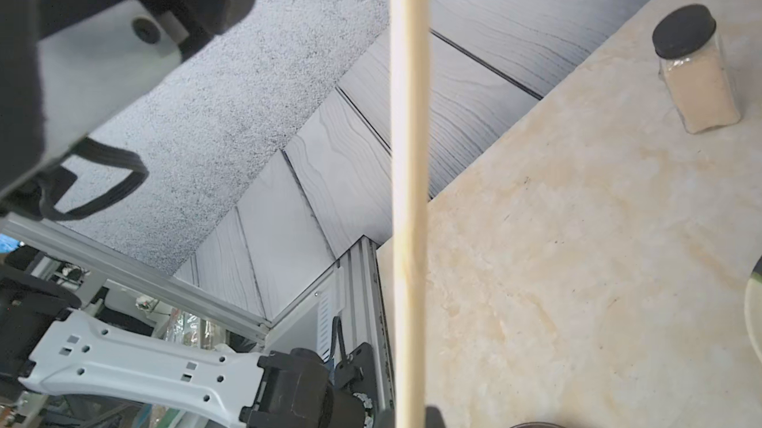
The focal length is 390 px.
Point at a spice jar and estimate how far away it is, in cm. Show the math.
Pixel: (686, 34)
Edge pixels: (677, 8), (709, 127)
Size in the image = √((709 - 677)² + (127 - 8)²) = 123 px
True size ≈ 10.7 cm
Distance from the camera = focal length · true size / size in the image = 390 · 10.7 / 123 = 33.9 cm
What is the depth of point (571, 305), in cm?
37.0
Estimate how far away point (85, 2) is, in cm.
9.2
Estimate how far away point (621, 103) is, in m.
0.45
